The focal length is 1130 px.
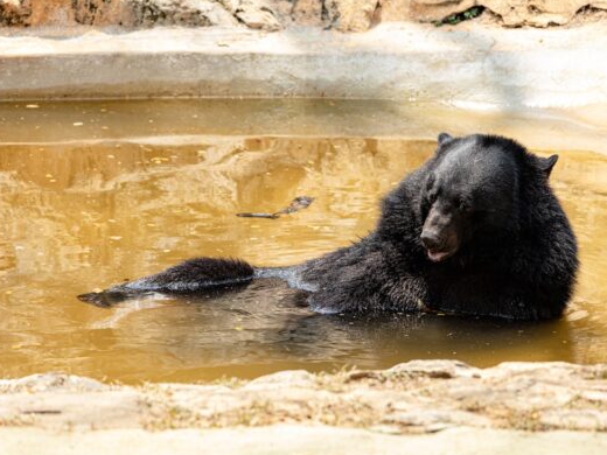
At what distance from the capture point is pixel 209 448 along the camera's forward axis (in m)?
3.70

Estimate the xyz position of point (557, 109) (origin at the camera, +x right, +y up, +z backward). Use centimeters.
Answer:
(300, 140, -1324)

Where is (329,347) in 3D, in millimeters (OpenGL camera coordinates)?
(151, -687, -6459)

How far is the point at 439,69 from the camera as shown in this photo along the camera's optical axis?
46.6ft

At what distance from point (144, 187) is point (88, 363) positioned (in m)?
4.20

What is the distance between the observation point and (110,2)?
1474 cm

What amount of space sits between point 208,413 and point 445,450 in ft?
2.99

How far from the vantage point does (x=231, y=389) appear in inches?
175

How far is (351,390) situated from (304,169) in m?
6.59

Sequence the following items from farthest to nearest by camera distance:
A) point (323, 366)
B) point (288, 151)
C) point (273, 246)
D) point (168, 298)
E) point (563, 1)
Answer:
point (563, 1) > point (288, 151) > point (273, 246) > point (168, 298) > point (323, 366)

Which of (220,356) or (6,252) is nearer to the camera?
(220,356)

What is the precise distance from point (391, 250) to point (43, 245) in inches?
110

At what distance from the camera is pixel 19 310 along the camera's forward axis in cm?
692

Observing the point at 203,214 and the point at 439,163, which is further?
the point at 203,214

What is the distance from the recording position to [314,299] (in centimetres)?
716

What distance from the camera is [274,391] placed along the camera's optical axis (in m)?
4.35

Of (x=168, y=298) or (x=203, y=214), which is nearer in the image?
(x=168, y=298)

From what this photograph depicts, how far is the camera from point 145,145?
1168cm

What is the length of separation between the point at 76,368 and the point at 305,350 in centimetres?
127

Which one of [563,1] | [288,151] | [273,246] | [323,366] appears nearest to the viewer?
[323,366]

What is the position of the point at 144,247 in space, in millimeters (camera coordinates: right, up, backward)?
(-1190, -153, -8426)

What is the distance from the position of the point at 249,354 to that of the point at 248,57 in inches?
332

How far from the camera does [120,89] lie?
548 inches
